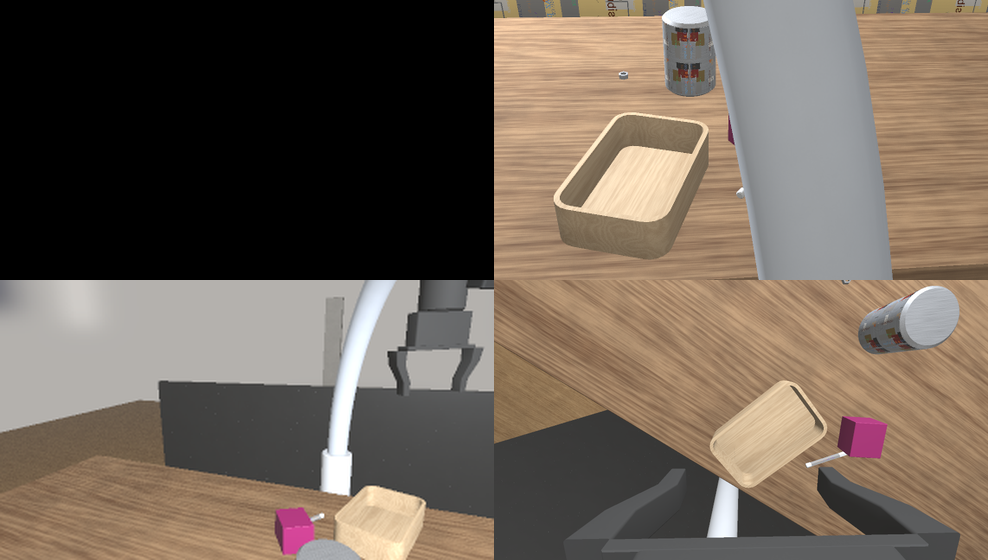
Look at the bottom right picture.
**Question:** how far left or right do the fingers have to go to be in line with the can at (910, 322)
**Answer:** That's 20.7 cm right.

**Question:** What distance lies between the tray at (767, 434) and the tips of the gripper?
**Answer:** 27.2 cm, roughly.

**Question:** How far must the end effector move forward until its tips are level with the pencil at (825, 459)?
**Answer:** 25.7 cm along the approach axis.

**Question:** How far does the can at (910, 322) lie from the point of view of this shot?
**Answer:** That's 27.4 cm.

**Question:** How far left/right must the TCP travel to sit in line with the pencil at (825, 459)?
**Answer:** Best guess: 15.9 cm right.

